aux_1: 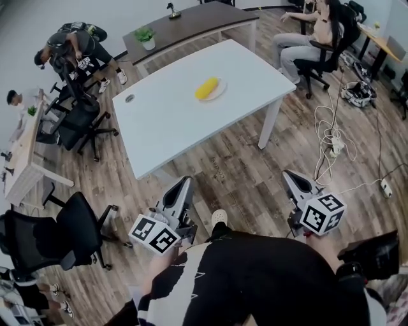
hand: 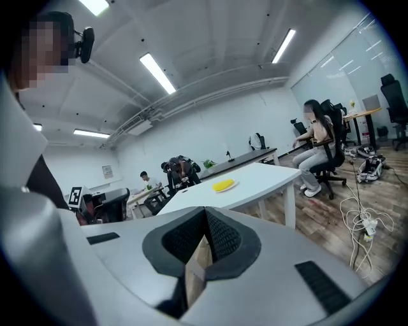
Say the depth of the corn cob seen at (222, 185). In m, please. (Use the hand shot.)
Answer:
0.6 metres
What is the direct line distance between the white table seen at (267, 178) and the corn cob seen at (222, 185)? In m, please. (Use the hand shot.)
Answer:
0.3 metres
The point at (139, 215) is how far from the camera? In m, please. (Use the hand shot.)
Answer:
2.5 metres
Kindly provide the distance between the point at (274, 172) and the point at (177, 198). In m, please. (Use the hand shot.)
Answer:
0.8 metres
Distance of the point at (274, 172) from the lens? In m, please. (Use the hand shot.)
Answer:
0.5 metres
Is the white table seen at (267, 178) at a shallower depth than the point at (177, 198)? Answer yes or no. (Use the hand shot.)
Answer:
yes
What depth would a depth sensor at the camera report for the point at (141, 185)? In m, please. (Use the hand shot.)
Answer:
3.7 metres
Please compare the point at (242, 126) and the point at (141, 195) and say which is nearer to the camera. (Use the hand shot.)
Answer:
the point at (141, 195)
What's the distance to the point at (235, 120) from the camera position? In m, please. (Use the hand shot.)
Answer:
3.2 metres
